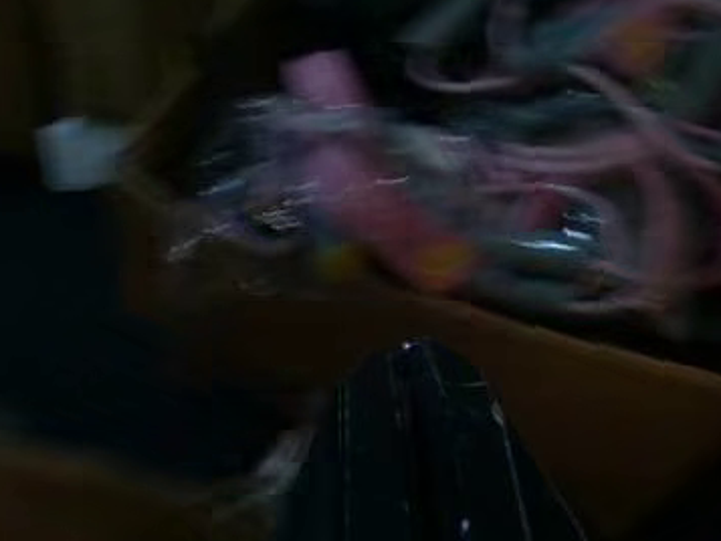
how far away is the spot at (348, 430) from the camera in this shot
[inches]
3.2 inches
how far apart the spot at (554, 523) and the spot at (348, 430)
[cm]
2.1 centimeters
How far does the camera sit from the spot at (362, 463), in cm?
7.7 centimeters
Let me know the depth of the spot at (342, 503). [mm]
74 millimeters
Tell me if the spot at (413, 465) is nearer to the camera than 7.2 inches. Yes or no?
Yes
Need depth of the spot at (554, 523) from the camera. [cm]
7.3 centimeters
